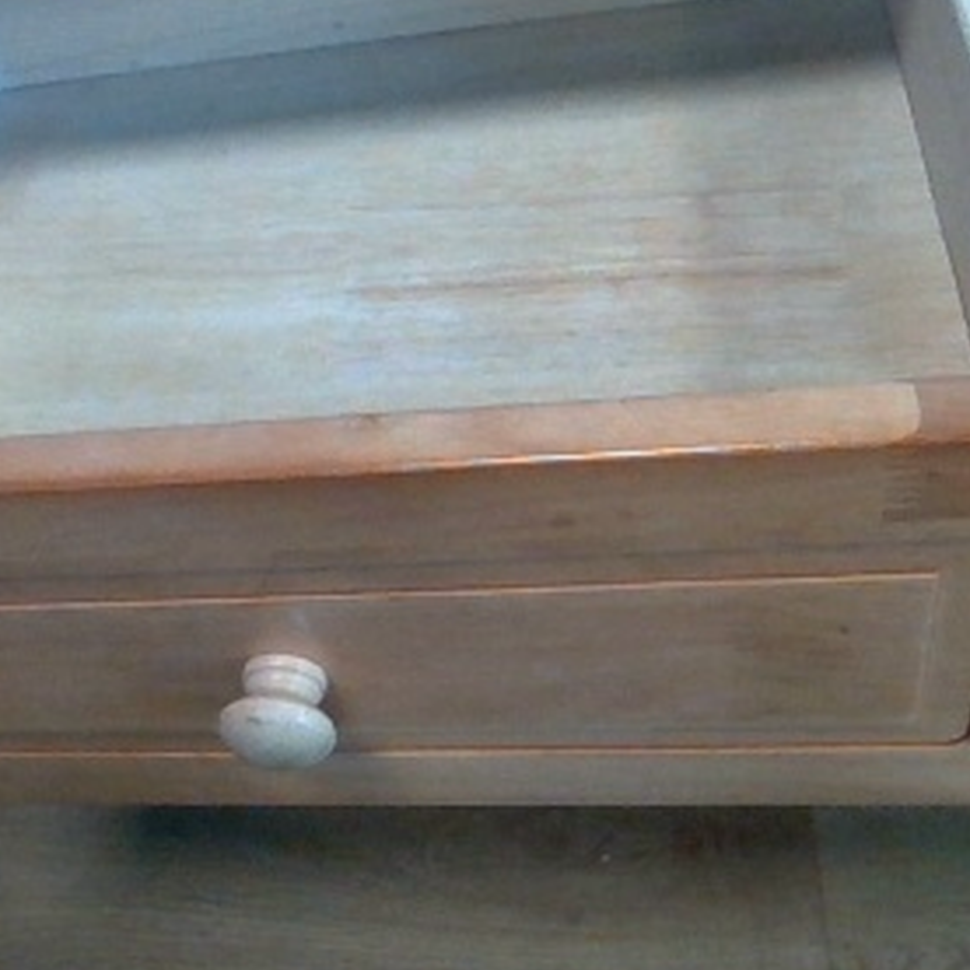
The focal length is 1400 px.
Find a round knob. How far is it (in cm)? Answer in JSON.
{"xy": [278, 726], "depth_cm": 28.9}
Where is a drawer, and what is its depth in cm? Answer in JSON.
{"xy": [527, 309], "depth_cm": 41.2}
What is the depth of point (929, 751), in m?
0.306
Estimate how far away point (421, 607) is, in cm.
28.1
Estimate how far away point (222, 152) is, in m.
0.496
